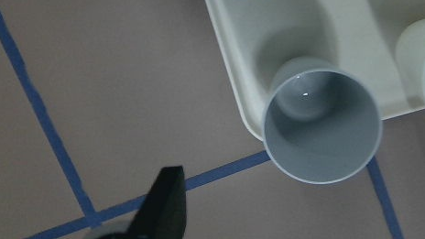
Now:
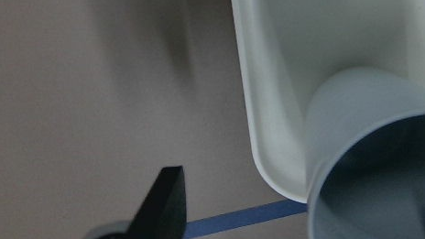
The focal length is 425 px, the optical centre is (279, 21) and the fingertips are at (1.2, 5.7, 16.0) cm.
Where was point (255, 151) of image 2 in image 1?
[243, 117]
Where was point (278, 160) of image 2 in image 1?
[258, 121]
